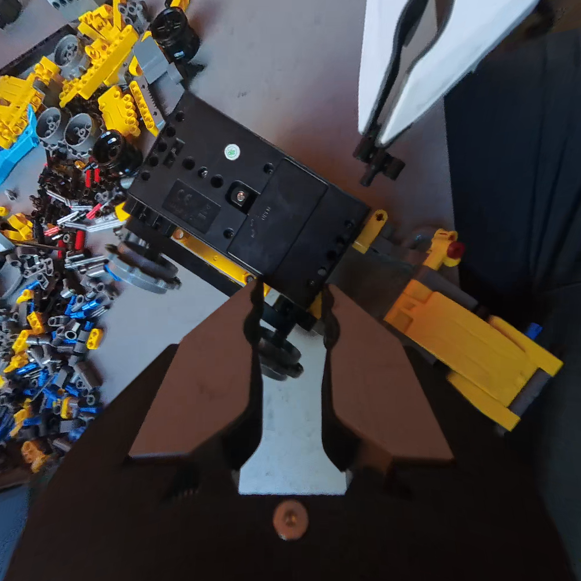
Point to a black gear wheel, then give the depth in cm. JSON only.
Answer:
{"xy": [279, 356], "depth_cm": 13.8}

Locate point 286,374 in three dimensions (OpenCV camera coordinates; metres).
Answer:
(-0.002, 0.042, 0.142)

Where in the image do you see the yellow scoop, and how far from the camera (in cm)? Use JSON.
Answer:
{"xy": [471, 346], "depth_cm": 12.6}

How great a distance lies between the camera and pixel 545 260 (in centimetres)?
26.4

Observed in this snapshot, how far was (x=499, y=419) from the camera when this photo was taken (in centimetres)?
12.5

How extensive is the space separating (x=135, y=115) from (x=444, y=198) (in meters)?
0.242

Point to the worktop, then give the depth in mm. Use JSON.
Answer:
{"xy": [285, 57], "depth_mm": 232}

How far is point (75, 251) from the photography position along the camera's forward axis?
0.241m

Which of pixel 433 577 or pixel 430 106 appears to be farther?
pixel 430 106

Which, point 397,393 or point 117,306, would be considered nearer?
point 397,393

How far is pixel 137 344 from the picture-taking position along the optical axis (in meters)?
0.212

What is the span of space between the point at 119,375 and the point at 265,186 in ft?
0.559

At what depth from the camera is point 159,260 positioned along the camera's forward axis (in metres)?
0.151

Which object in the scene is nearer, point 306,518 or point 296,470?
point 306,518

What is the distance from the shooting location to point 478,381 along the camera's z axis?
0.125 metres

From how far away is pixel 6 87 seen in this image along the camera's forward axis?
317mm

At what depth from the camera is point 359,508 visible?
4.8 centimetres

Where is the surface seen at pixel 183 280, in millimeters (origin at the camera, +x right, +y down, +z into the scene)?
(-77, -6, 213)

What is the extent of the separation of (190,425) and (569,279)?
310 millimetres

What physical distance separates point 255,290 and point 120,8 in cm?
32.0
